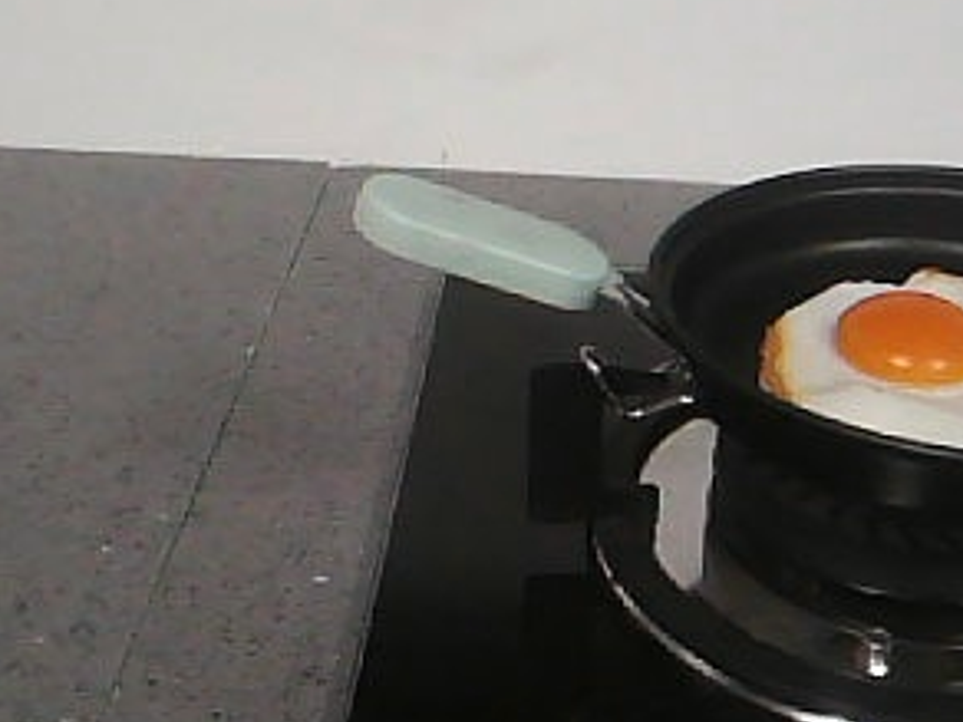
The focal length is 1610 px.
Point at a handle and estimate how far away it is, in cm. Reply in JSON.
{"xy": [483, 235], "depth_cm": 39.1}
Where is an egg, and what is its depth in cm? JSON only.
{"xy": [941, 364], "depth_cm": 41.4}
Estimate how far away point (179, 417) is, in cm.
52.3
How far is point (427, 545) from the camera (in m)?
0.463
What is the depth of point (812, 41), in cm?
68.7
